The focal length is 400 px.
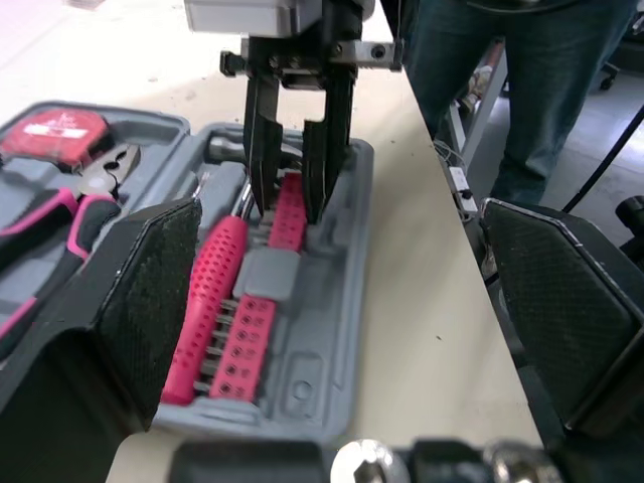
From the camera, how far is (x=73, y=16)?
45.2 cm

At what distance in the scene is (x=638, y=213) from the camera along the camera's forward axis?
45.3 centimetres

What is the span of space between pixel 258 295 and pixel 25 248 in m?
0.123

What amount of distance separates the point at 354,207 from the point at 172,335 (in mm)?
160

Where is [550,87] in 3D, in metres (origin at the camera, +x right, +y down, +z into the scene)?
(0.451, -0.304, 0.762)

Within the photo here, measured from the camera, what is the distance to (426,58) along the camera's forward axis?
850mm

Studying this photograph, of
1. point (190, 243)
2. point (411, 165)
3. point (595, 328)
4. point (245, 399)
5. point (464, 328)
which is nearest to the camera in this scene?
point (595, 328)

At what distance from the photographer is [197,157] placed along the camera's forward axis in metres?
0.245

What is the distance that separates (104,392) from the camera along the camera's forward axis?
0.198 ft

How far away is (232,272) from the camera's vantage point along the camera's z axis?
0.619 feet

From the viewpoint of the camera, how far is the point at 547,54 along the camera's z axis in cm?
71.5

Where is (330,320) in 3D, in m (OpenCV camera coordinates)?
(0.004, 0.038, 0.189)

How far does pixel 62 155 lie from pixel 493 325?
0.269 metres

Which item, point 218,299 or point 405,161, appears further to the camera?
point 405,161

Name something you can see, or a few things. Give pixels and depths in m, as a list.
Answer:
- open tool case (313, 381): 0.173 m

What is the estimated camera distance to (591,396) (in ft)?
0.204

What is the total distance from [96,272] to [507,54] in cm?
91.8

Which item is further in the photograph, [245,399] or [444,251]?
[444,251]
